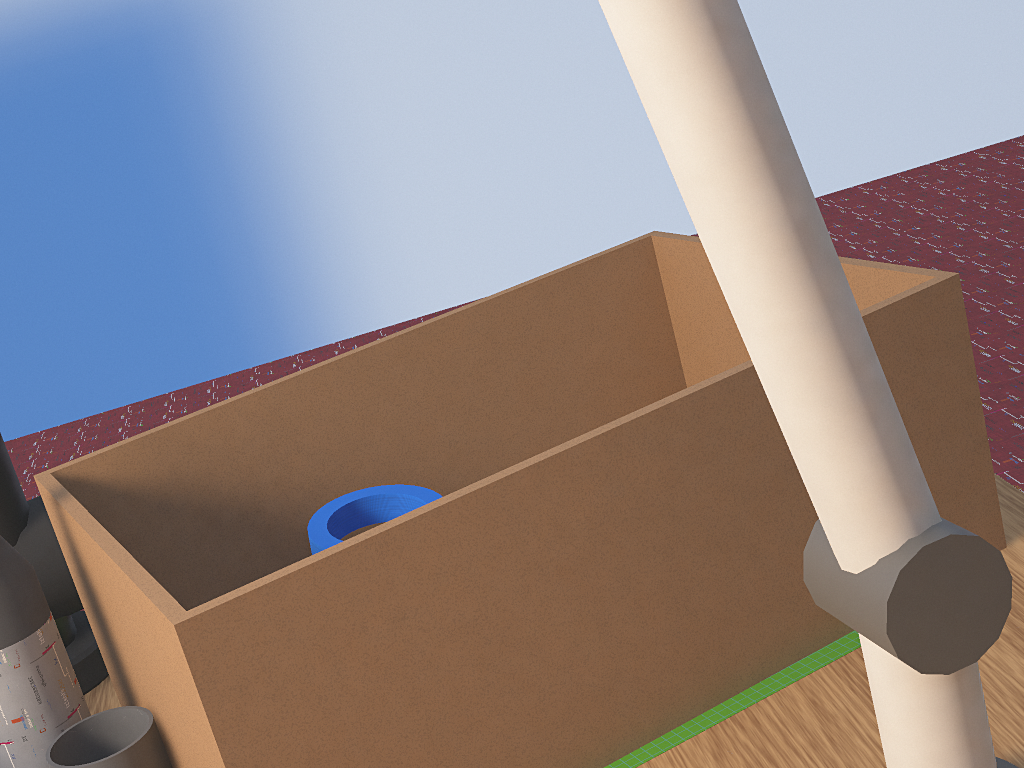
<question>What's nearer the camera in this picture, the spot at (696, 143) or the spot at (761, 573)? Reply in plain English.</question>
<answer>The spot at (696, 143) is nearer.</answer>
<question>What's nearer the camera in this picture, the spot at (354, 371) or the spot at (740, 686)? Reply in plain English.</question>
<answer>The spot at (740, 686) is nearer.</answer>
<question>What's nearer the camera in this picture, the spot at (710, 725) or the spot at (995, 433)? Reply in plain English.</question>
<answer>The spot at (710, 725) is nearer.</answer>
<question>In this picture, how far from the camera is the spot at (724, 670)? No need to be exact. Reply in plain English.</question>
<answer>108 cm or so.</answer>
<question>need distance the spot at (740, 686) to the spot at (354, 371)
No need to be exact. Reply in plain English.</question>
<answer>They're about 44 cm apart.</answer>
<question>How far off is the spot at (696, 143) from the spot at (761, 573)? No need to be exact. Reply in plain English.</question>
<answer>That's roughly 45 cm.</answer>
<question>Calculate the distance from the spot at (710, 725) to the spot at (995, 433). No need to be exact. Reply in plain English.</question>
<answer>roughly 272 cm</answer>
